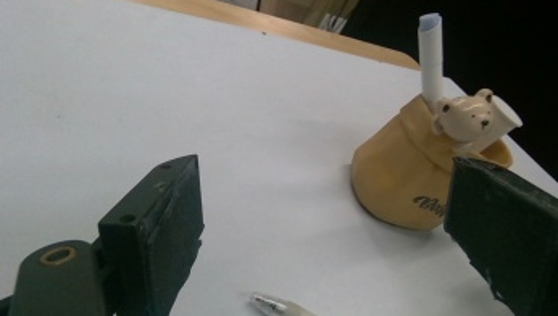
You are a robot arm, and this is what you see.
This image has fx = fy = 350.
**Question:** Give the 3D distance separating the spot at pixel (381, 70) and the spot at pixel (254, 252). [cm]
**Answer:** 37.9 cm.

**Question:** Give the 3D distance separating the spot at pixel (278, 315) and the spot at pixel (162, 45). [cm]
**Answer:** 22.4 cm.

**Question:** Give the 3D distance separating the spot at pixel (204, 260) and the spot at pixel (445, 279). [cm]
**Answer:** 17.0 cm.

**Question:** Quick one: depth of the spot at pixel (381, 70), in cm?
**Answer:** 48.4 cm.

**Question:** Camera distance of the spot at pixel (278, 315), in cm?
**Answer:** 15.5 cm.

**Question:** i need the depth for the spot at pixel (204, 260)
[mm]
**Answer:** 166 mm.

